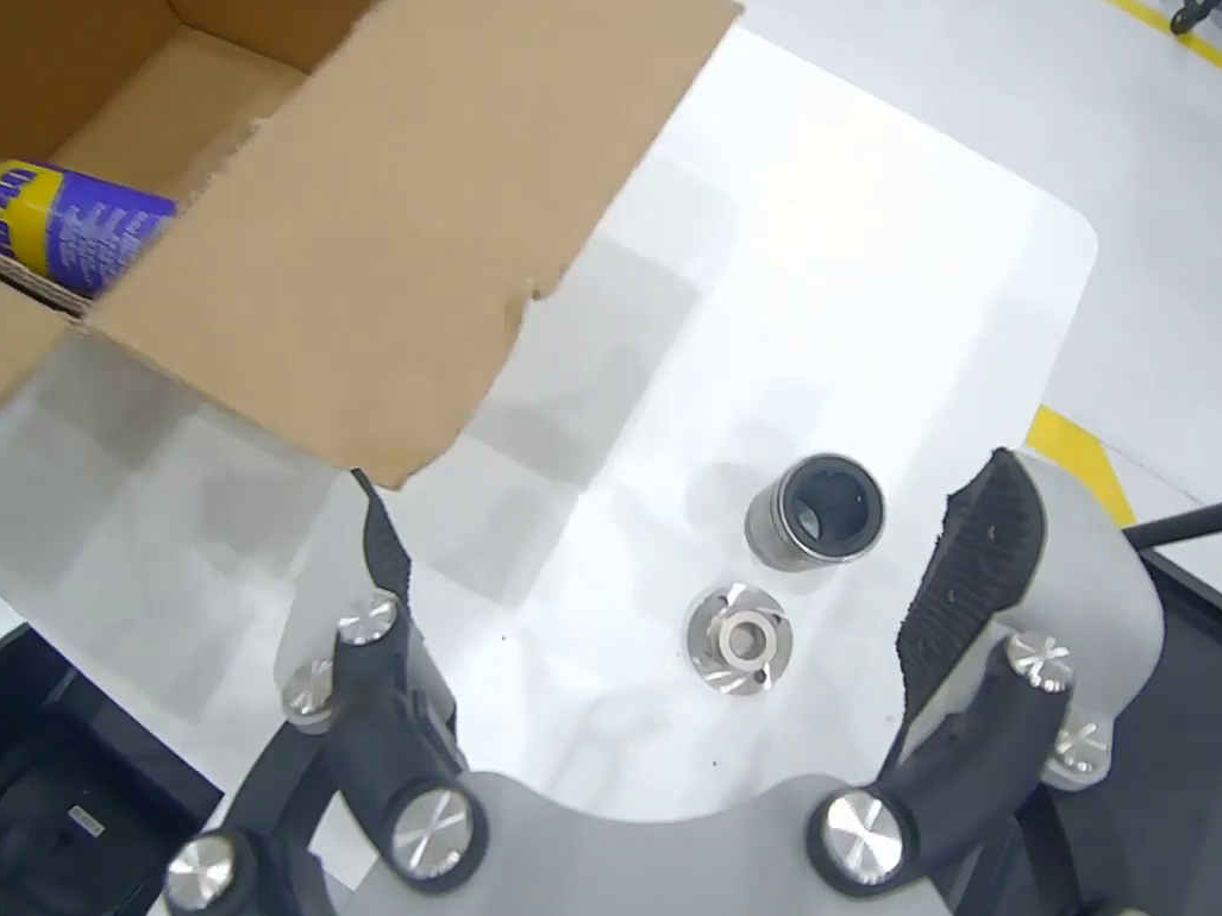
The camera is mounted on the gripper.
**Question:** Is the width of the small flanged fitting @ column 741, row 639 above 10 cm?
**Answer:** no

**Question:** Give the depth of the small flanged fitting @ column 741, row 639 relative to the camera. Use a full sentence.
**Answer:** The distance from the camera to the small flanged fitting @ column 741, row 639 is 11.9 in.

